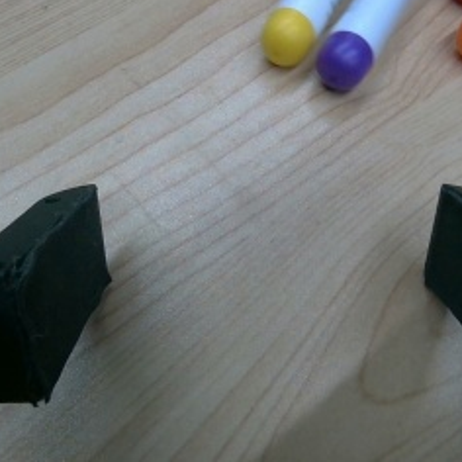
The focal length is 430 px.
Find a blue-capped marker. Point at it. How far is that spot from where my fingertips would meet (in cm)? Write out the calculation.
Where the fingertips would meet: at (259, 208), depth ≈ 10.8 cm
Blue-capped marker: at (367, 26), depth ≈ 11.7 cm
Forward = object depth - fingertip depth = 11.7 - 10.8 = 0.9 cm
Right of the fingertips ≈ 3.0 cm
Down from the fingertips ≈ -5.1 cm
Distance = √(forward² + right² + down²) = √(0.9² + 3.0² + (-5.1)²) = 6.0 cm
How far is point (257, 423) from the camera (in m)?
0.088
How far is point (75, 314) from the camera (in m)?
0.075
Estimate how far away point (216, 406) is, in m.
0.089
